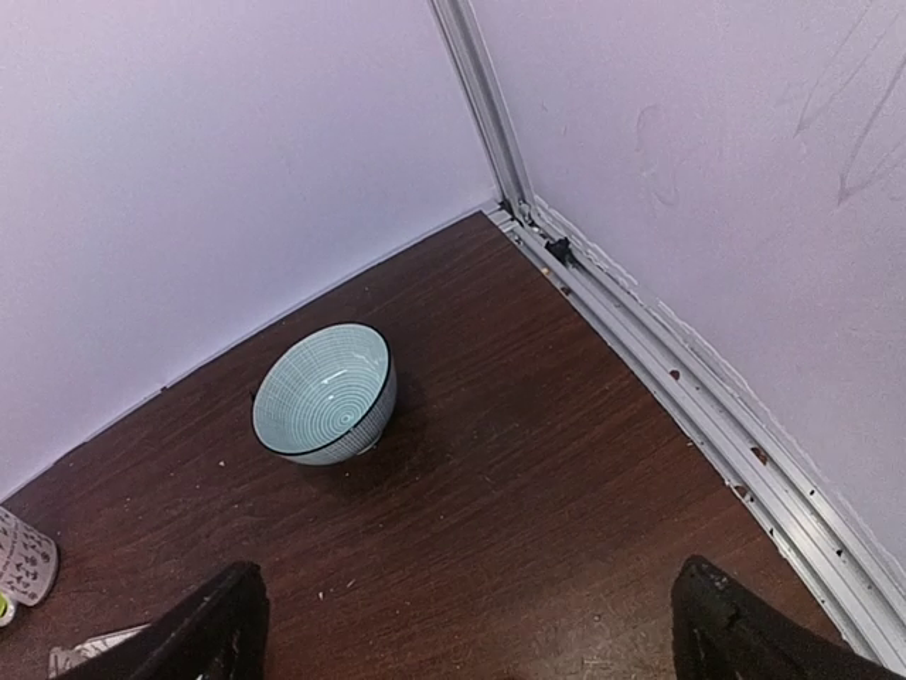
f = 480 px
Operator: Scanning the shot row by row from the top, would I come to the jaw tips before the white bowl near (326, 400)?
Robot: no
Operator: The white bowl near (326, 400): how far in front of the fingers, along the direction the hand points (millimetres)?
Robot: 240
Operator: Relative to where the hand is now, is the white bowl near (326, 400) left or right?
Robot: left
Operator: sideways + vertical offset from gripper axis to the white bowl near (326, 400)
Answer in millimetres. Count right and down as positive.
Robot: (-103, 98)
